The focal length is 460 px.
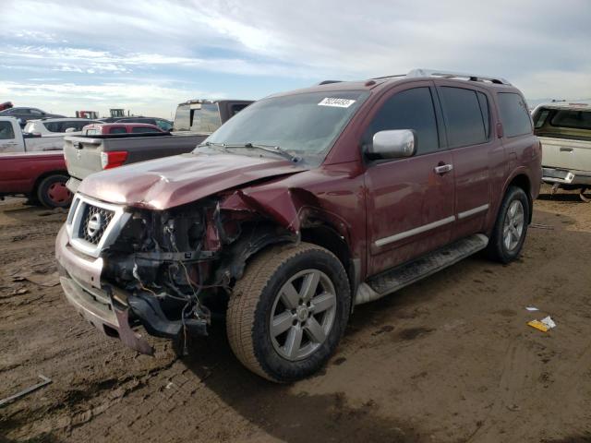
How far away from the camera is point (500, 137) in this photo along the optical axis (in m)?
4.82

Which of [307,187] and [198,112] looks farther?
[198,112]

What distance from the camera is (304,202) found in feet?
9.62

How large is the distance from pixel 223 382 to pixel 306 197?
1.30 metres

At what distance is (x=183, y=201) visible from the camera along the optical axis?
2.49 meters

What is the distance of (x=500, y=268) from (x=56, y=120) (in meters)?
15.1

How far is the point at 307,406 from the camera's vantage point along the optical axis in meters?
2.69

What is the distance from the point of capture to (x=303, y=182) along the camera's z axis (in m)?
2.95

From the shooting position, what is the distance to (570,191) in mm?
10516

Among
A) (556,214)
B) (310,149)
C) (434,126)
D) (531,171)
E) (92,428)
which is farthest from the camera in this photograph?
(556,214)

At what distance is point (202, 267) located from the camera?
271 cm

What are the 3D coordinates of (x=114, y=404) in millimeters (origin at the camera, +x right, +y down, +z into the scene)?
(-1087, 1098, 2748)

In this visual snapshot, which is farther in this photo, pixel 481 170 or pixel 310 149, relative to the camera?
pixel 481 170

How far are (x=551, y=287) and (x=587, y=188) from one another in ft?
19.4

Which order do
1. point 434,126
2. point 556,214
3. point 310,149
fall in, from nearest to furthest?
point 310,149, point 434,126, point 556,214

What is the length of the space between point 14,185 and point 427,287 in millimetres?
7323

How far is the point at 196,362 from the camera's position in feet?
10.5

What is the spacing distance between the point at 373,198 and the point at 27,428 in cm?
255

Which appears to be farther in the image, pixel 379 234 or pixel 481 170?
pixel 481 170

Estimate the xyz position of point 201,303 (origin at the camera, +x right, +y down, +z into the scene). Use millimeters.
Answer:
(-553, 482, 2707)

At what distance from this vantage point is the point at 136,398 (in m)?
2.80

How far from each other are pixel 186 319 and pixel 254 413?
672mm

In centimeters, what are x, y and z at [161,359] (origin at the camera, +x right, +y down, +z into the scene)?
(-95, 97, 323)
